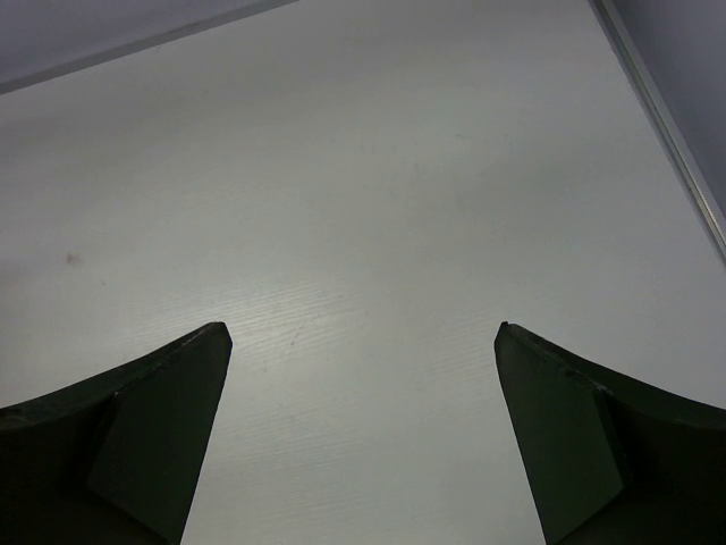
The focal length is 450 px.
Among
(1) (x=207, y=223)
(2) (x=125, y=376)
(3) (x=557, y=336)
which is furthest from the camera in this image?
(1) (x=207, y=223)

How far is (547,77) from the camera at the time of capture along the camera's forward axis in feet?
1.51

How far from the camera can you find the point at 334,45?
0.51 m

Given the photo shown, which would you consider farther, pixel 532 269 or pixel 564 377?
pixel 532 269

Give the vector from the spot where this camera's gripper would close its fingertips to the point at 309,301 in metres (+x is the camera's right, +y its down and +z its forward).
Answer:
(-0.048, 0.009, 0.279)

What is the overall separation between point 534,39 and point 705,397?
381 millimetres

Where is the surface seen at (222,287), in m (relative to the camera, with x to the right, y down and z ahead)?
(-0.136, 0.017, 0.446)

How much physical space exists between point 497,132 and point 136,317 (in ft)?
1.35

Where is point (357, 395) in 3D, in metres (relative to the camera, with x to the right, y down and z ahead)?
(-0.001, 0.111, 0.397)

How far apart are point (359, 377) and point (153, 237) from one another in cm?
26.5

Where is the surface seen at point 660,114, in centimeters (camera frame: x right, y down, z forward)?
(29.9, -15.5, 43.7)

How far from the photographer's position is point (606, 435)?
8.0 centimetres

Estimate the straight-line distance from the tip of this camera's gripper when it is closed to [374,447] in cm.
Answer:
26.8

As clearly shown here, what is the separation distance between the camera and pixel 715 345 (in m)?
0.36

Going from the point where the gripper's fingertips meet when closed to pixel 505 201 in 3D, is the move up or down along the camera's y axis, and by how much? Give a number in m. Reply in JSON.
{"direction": "up", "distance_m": 0.087}

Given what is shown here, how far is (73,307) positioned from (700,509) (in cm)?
53.3

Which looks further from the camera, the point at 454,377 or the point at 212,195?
the point at 212,195

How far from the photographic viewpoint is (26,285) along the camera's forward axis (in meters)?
0.48

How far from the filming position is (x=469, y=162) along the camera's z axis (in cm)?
44.4

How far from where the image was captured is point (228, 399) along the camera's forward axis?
0.41m

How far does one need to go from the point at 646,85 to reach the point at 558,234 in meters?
0.19

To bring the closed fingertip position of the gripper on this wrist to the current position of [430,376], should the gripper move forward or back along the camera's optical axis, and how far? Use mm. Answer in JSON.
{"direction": "forward", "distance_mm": 243}

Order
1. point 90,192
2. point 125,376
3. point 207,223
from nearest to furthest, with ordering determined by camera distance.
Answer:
point 125,376, point 207,223, point 90,192

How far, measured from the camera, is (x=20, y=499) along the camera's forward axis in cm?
6.2

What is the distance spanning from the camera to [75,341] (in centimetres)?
45.4

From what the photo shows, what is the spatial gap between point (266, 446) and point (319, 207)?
233 mm

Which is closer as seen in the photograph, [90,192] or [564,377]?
[564,377]
